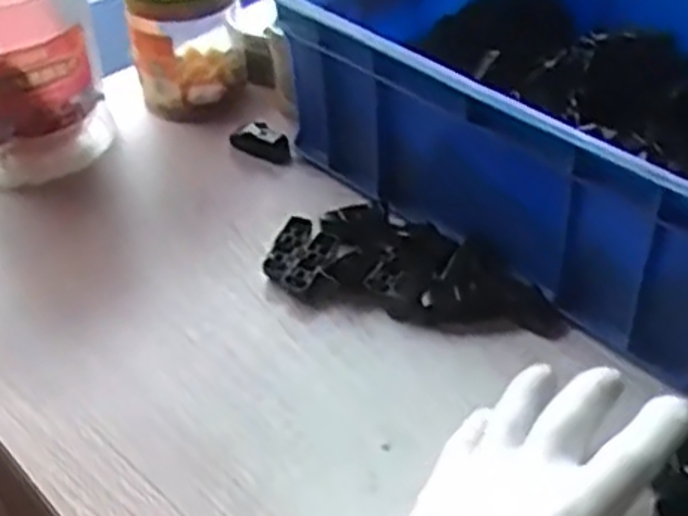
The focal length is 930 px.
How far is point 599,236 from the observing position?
0.51 m

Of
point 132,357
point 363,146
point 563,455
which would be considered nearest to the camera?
point 563,455

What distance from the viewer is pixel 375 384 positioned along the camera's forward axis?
20.36 inches

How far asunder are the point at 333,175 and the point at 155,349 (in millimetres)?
197

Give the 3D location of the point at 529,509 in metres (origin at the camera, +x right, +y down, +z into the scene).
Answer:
(0.076, 0.104, 0.386)

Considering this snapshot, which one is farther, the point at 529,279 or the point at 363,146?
the point at 363,146

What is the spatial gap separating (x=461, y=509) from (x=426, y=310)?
0.17 meters

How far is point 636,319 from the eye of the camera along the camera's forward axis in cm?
50.7

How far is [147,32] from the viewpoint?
66.4 cm

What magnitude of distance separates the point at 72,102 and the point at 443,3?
0.967 feet

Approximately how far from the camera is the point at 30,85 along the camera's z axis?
0.62 m

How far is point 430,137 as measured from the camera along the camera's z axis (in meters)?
0.58

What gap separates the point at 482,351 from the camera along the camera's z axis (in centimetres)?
52.8

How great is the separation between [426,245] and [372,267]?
0.04 metres

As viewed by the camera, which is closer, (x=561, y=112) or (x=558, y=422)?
(x=558, y=422)

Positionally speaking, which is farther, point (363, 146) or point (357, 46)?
point (363, 146)

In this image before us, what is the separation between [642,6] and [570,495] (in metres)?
0.43

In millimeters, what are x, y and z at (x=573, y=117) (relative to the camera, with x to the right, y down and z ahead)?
(159, -98, 649)

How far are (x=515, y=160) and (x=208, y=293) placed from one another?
8.07 inches

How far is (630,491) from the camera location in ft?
1.29

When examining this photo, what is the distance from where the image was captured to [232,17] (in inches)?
30.20

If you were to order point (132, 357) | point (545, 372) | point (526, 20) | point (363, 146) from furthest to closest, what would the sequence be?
point (526, 20)
point (363, 146)
point (132, 357)
point (545, 372)

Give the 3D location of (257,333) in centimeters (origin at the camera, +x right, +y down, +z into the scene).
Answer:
(-5.1, 4.4, 54.4)
